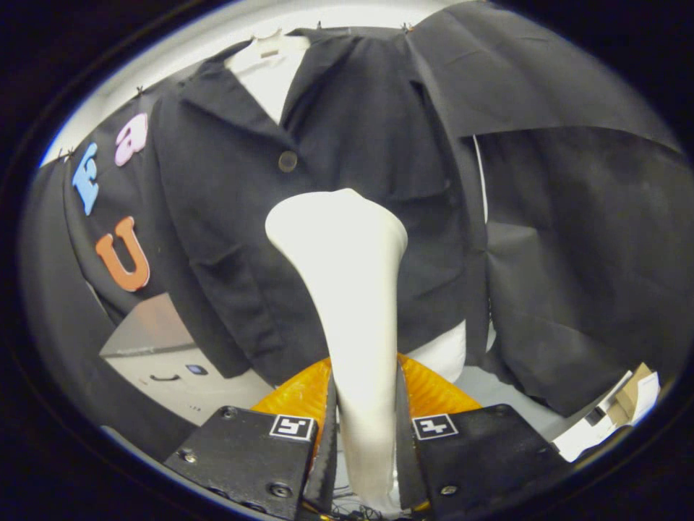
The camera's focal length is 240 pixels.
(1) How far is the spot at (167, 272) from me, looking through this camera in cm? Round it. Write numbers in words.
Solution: twenty-one centimetres
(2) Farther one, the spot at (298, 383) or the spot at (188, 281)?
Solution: the spot at (188, 281)
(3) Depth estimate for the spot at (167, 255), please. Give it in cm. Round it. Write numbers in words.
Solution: twenty-one centimetres
